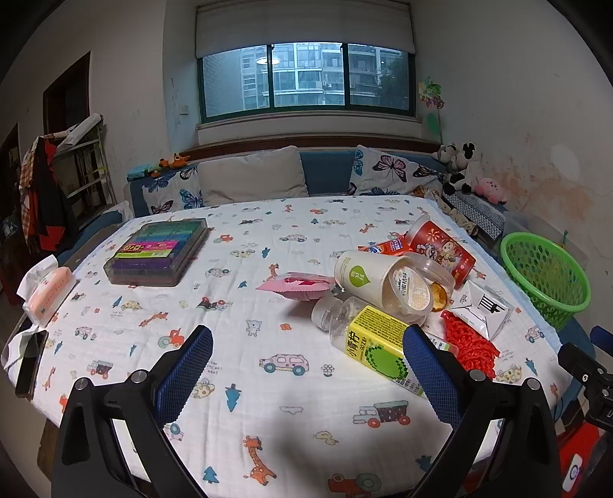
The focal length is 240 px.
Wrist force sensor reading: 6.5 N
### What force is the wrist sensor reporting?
6.5 N

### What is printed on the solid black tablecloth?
The cloth is white, with animals and vehicles

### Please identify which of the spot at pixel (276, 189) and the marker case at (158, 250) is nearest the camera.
the marker case at (158, 250)

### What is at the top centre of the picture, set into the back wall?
A window

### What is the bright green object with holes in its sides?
A plastic basket

